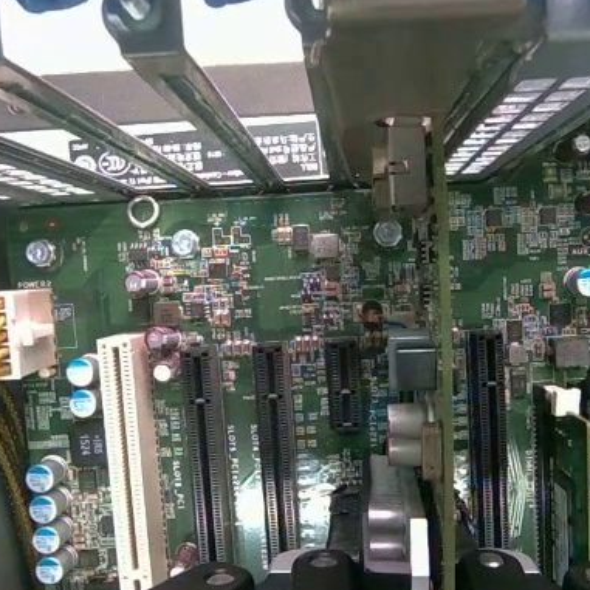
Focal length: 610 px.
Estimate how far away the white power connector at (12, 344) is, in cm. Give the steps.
Real span ≈ 2.2 cm
Edge pixels: (8, 291), (15, 378)
Apparent span = √((15 - 8)² + (378 - 291)²) = 87 px
Distance = focal length · real span / apparent span = 610 · 2.2 / 87 = 15.4 cm
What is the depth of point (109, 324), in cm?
17.8
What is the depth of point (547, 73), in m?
0.08
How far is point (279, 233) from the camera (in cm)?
17.7
